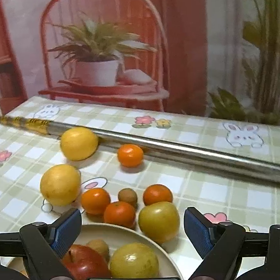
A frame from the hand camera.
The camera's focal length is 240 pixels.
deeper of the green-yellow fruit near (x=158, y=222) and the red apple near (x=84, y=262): green-yellow fruit
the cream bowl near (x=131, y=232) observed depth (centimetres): 24.7
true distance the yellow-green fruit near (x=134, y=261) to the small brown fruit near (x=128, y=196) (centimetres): 10.7
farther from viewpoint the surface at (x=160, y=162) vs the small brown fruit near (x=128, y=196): surface at (x=160, y=162)
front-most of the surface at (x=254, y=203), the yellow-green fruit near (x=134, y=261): yellow-green fruit near (x=134, y=261)
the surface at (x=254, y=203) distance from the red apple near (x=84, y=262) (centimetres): 23.0
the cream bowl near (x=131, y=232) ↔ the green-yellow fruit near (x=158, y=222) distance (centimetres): 3.1
